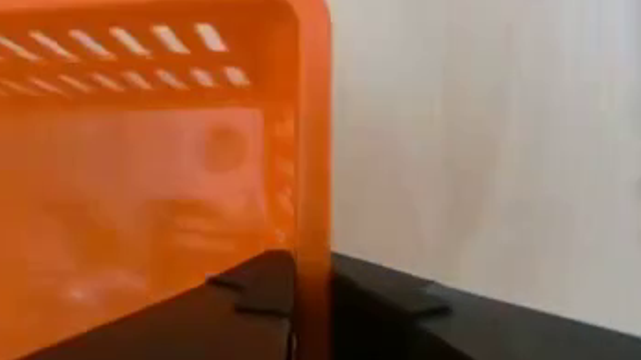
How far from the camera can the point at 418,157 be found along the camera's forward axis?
152mm

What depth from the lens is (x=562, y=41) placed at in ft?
0.508

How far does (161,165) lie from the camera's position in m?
0.140

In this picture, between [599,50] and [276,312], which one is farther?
[599,50]

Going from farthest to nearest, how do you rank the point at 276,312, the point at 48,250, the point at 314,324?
1. the point at 48,250
2. the point at 314,324
3. the point at 276,312

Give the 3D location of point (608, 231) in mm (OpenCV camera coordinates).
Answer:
(70, 13, 157)

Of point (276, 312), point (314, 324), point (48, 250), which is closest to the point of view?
point (276, 312)

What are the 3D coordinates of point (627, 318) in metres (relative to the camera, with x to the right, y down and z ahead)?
(0.075, 0.034, 0.158)

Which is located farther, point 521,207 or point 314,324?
point 521,207

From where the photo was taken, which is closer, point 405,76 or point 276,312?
point 276,312

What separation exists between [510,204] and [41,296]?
0.119 metres

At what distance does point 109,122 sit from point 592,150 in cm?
11.8

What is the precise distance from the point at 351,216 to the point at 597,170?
0.061 meters

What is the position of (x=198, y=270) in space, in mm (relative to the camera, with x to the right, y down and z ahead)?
(-30, 22, 143)

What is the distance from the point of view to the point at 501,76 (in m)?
0.154

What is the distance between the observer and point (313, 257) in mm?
84

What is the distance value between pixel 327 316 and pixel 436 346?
3.1cm

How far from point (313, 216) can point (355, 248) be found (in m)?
0.069

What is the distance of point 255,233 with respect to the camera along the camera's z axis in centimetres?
14.2

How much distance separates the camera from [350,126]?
150 mm

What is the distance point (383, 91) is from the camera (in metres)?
0.151

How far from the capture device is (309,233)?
0.084 metres
